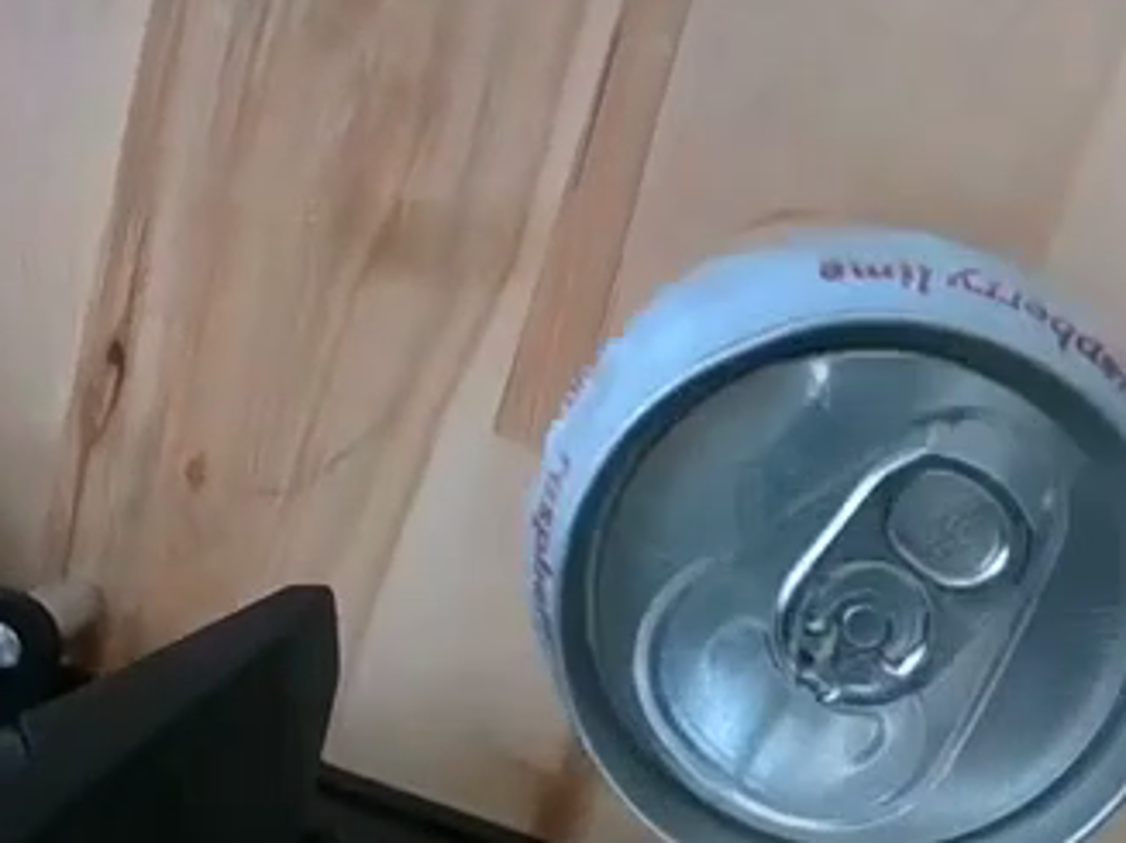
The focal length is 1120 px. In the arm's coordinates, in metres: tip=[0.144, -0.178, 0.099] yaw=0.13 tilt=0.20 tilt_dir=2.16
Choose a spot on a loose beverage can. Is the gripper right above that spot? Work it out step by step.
Loose beverage can: at (879, 614)
Going straight down, the gripper lands at: (733, 637)
Gap right in the image ≈ 0.012 m
Gap up in the image ≈ 0.006 m
Image right, in the arm's axes = (cos(yaw), sin(yaw)) = (cos(0.13), sin(0.13)) = (0.992, 0.130)
Image up, in the arm's axes = (-sin(yaw), cos(yaw)) = (-0.130, 0.992)
Move = gap right × image right + gap up × image up = 0.012 × (0.992, 0.130) + 0.006 × (-0.130, 0.992) = (0.011, 0.008) m
New position = tip + move = (0.144, -0.178) + (0.011, 0.008) = (0.155, -0.170) m
Length of the move = √(0.011² + 0.008²) = 0.014 m
Lined up (within 0.02 m)? 0.014 < 0.02, so yes
